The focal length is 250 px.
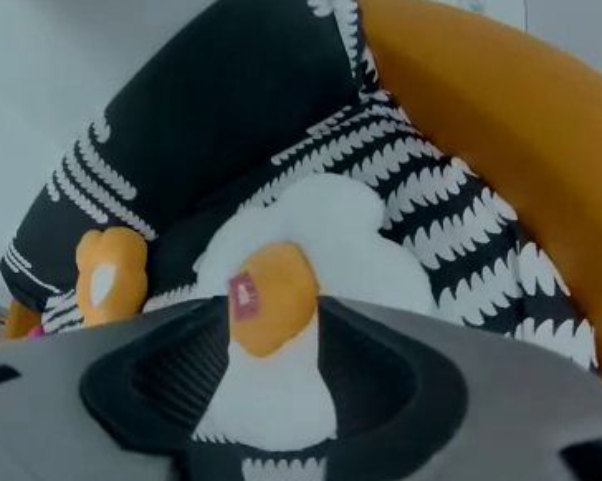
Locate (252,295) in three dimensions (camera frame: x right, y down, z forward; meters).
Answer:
(-0.053, 0.061, 0.278)

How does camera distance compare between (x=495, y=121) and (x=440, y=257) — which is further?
(x=440, y=257)

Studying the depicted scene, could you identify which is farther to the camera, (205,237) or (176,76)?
(205,237)

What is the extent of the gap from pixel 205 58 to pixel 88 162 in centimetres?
34.2

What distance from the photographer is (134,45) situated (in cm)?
29.6

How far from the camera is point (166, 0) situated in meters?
0.25

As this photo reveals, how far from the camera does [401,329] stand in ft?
0.24

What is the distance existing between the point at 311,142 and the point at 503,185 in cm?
28.7

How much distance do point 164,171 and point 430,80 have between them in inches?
18.43

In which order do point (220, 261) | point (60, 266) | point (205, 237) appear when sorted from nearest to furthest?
point (220, 261)
point (205, 237)
point (60, 266)

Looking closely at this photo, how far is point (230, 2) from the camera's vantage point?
26.2 cm

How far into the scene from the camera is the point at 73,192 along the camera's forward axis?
0.44 meters

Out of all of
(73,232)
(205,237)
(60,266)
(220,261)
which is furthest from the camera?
(60,266)

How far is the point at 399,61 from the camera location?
258 millimetres

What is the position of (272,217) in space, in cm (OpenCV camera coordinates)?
(-3.7, -2.9, 32.3)

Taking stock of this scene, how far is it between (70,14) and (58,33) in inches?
1.84

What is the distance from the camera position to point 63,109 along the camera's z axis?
0.34 m

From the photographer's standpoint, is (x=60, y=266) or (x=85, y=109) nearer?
(x=85, y=109)

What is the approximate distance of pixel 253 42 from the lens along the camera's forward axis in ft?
0.98

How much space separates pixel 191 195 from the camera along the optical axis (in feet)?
1.58

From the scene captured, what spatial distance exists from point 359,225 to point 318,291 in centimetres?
7.9

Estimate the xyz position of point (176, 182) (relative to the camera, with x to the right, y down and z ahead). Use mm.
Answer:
(-252, -110, 456)

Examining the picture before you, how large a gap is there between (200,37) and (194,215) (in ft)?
1.16
